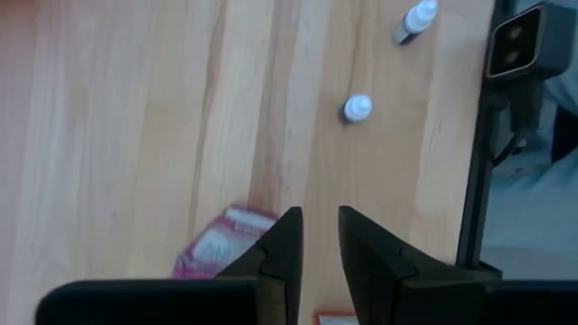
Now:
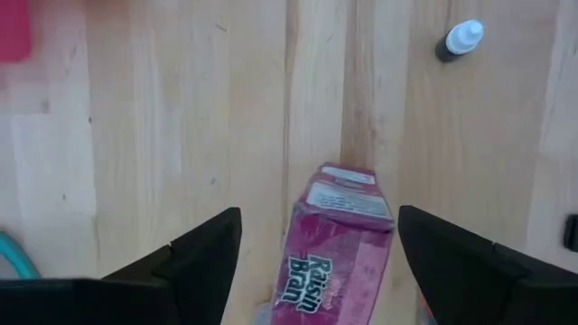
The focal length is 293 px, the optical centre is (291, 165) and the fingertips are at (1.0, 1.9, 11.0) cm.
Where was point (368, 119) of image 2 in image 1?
[276, 167]
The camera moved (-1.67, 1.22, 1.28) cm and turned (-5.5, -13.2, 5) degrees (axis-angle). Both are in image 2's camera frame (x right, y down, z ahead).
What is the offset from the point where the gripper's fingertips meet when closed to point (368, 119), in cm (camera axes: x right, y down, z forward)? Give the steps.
Same point in image 1: (276, 167)
Lens distortion: small
With the camera's turn undone = (276, 167) rotated by (5.5, 13.2, -5) degrees = (343, 137)
Shift in x = 343 - 368 = -25 px
Pixels from centre = 343 - 291 = 52 px
Depth = (focal length * move right - pixels from centre * move ahead) / shift = (293 * (-1.67) - 52 * 1.28) / (-25) = (-489.31 - 66.56) / (-25) = -555.87 / (-25) = 22.2 cm
Right of the camera = (x - centre x) * depth / focal length = (368 - 291) * 22.2 / 293 = 5.8 cm
Down from the camera = (y - centre y) * depth / focal length = (119 - 165) * 22.2 / 293 = -3.5 cm
Offset = (right, down, depth) - fingertips = (5.8, -3.5, 22.2) - (1.0, 1.9, 11.0) = (4.8, -5.4, 11.2) cm
Between the fingers? no
